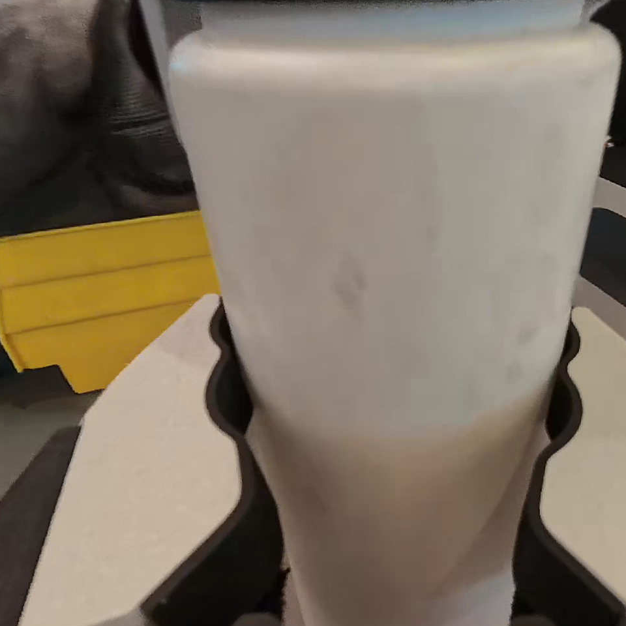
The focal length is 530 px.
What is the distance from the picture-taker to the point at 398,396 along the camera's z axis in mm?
84

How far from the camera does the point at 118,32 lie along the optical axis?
0.276 meters

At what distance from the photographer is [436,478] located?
0.304 feet

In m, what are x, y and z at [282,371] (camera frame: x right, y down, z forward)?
(-0.004, 0.010, 0.092)

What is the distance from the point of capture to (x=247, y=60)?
6.6 centimetres

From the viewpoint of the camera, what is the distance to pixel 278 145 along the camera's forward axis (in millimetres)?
69

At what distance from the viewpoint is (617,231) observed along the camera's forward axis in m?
0.463

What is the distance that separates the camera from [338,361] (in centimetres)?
8.3

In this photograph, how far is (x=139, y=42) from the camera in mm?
193

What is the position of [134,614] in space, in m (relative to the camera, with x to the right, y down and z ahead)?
(-0.020, 0.035, 0.062)

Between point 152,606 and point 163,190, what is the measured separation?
27.0 cm

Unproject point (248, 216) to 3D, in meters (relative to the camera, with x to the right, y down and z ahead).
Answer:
(-0.008, -0.013, 0.078)

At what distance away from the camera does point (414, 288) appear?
0.074 metres
